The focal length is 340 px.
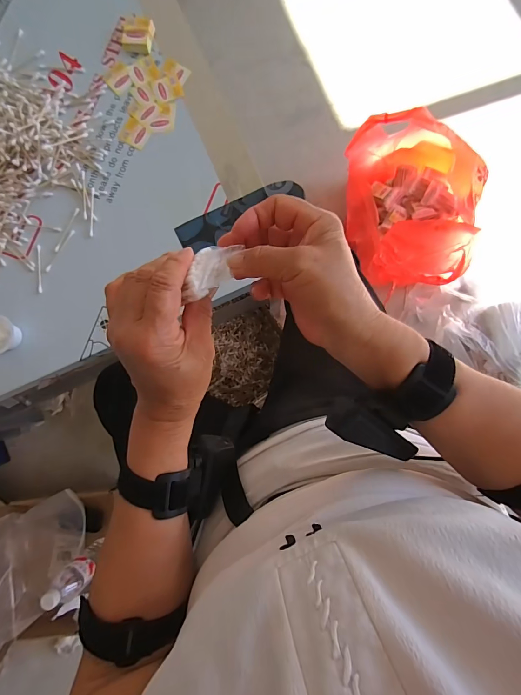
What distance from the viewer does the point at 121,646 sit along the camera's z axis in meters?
0.238

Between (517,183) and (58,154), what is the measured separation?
1.409 metres

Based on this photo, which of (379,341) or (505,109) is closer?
(379,341)

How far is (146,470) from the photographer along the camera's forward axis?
0.846 ft

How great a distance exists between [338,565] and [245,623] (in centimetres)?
5.3

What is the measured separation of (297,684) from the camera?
0.446ft

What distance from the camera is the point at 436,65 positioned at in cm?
105.3

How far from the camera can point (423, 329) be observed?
2.834 ft

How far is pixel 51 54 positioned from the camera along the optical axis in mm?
527

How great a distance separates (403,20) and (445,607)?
1464 millimetres

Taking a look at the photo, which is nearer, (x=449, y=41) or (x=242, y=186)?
(x=242, y=186)

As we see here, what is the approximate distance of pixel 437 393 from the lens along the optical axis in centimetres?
22.6

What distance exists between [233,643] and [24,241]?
0.566m

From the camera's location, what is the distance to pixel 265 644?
152mm

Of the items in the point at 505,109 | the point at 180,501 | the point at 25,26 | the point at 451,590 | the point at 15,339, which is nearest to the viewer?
the point at 451,590

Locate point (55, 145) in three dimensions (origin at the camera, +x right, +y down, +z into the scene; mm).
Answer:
(-300, -295, 492)

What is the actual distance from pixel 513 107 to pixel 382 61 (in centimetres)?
43.4

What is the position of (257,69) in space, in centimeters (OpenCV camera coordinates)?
(-0.8, -82.0, 99.5)

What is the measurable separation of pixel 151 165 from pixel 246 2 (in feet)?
3.024

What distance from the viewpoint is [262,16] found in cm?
101.7

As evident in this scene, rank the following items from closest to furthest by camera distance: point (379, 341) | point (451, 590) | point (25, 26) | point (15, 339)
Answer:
point (451, 590) < point (379, 341) < point (15, 339) < point (25, 26)

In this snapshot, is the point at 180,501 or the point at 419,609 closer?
the point at 419,609

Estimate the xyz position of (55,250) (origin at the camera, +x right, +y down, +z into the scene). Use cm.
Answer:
(-30.3, -14.4, 49.8)
